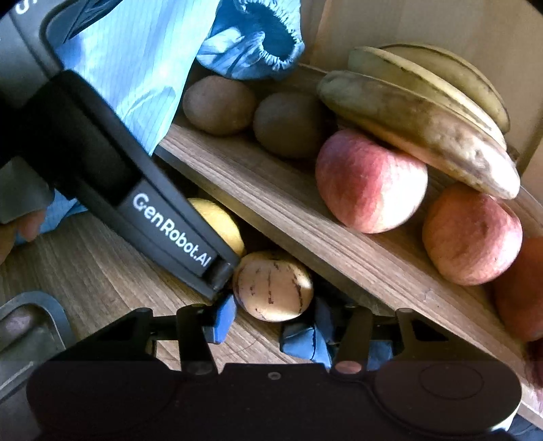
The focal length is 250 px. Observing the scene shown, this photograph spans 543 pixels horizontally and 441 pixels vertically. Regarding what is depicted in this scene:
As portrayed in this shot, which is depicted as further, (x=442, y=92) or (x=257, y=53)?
(x=257, y=53)

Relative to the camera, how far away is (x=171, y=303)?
0.519 feet

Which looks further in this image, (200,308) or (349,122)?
(349,122)

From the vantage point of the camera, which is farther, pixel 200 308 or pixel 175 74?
pixel 175 74

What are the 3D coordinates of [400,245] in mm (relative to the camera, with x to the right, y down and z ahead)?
(77, 7, 141)

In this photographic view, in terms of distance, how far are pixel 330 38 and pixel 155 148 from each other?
0.17m

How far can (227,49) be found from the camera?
0.16 meters

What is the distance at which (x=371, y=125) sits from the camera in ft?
0.35

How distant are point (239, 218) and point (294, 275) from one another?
57mm

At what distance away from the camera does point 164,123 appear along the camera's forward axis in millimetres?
167

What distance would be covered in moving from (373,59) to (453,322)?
0.16 metres

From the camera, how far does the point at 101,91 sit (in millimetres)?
135

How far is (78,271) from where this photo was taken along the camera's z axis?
0.15m

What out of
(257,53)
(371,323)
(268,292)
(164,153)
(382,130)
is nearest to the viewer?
(371,323)

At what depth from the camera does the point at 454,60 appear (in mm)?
104

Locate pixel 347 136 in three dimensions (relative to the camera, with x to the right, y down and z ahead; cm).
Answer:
(3.7, -4.9, 11.9)

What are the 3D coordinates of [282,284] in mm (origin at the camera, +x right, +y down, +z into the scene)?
(4, 26, 125)

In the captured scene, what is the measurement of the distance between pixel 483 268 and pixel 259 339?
141 millimetres

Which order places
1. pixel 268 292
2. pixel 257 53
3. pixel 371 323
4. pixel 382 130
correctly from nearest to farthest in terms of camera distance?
1. pixel 371 323
2. pixel 382 130
3. pixel 268 292
4. pixel 257 53

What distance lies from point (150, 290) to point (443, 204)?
0.641ft

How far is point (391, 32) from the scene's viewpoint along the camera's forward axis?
0.448ft

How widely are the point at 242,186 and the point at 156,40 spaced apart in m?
0.13

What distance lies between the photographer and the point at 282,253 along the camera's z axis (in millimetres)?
144
